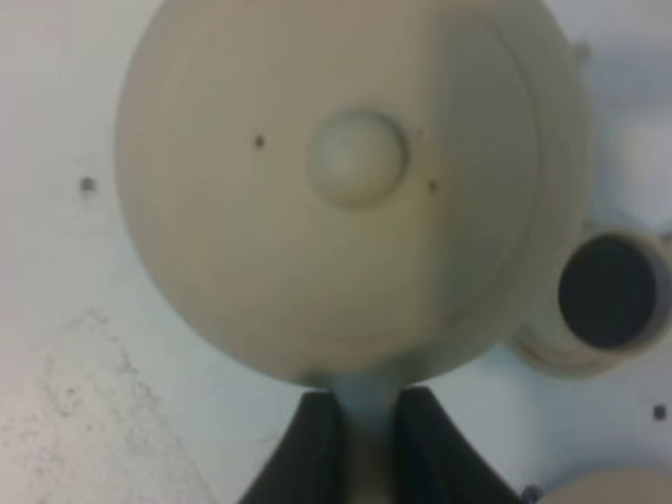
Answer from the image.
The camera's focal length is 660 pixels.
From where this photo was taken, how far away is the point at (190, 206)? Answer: Roughly 14.5 cm.
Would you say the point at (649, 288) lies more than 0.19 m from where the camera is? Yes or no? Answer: Yes.
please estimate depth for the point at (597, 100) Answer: Roughly 31.2 cm.
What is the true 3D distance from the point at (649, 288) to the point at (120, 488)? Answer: Roughly 22.8 cm.
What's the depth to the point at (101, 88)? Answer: Roughly 27.7 cm.
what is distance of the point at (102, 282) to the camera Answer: Roughly 27.2 cm.
